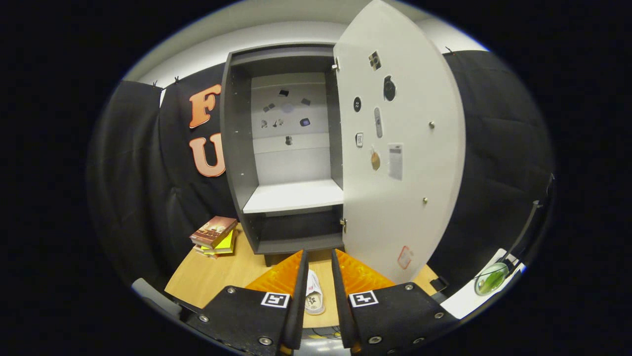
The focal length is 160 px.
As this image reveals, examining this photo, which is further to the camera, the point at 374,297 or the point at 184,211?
the point at 184,211

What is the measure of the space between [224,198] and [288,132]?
0.517 metres

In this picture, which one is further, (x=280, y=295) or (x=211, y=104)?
(x=211, y=104)

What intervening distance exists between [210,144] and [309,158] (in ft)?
1.656

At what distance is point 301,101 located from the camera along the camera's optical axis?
46.2 centimetres

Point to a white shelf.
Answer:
(295, 196)

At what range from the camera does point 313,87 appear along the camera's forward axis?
450 mm

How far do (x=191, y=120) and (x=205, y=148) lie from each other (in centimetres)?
19.8

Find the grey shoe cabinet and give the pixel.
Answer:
[237, 148]

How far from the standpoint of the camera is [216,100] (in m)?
0.546

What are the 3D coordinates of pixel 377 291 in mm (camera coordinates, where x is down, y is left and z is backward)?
(60, -28, -58)

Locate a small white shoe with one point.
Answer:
[314, 292]

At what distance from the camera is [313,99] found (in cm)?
46.7

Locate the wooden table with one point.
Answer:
(207,281)

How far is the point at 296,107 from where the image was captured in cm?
46.8

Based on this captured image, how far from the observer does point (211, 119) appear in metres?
0.575

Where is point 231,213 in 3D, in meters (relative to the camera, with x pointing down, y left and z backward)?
(0.171, 0.464, -0.738)

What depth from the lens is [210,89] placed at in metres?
0.515

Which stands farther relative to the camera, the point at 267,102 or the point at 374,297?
the point at 267,102

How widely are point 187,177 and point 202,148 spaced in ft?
0.685

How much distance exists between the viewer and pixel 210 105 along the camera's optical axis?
0.547 meters
